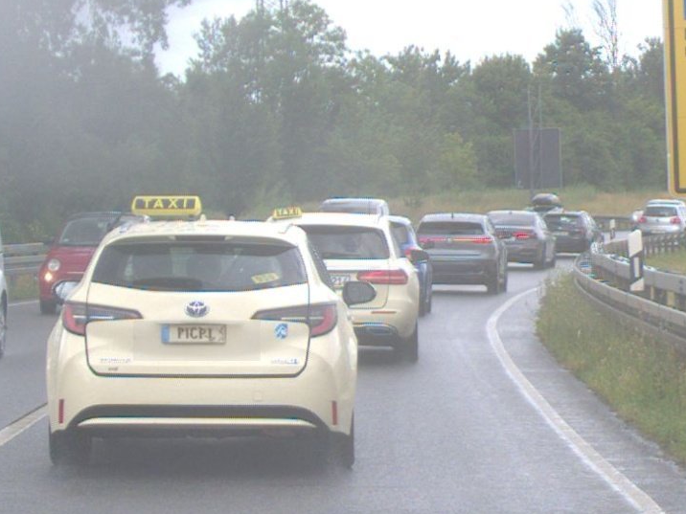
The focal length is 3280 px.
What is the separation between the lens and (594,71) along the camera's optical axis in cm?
3872

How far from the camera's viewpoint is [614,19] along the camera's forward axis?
127ft

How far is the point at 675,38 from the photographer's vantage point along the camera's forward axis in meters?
38.6

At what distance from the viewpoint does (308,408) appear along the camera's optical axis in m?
17.7

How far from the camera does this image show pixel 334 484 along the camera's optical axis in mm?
18070

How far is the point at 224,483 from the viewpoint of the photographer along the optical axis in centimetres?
1795

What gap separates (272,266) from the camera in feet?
60.3

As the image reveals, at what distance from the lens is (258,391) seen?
17.8m

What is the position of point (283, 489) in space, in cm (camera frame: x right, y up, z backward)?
(-32, -123, -1746)

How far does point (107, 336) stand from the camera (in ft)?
58.4

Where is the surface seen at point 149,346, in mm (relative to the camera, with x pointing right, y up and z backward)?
(-1047, -483, -17792)
